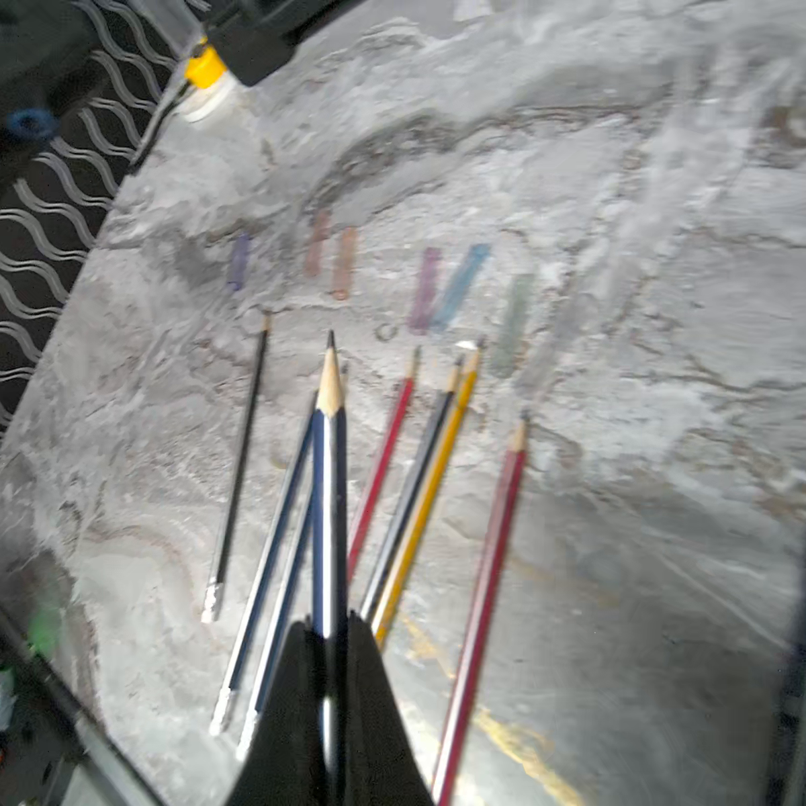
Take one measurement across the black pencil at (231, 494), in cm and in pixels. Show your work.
True size ~ 18.5 cm
Edges: (208, 622), (265, 314)
Apparent size = sqrt((265 - 208)**2 + (622 - 314)**2) = 313 px
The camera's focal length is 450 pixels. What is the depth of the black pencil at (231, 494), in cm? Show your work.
Depth = focal length * true size / apparent size = 450 * 18.5 / 313 = 26.6 cm
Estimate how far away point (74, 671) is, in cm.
30.1
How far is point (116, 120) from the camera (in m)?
0.662
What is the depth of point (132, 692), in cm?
26.5
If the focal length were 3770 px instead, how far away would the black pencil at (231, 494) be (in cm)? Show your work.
Depth = focal length * true size / apparent size = 3770 * 18.5 / 313 = 222.8 cm
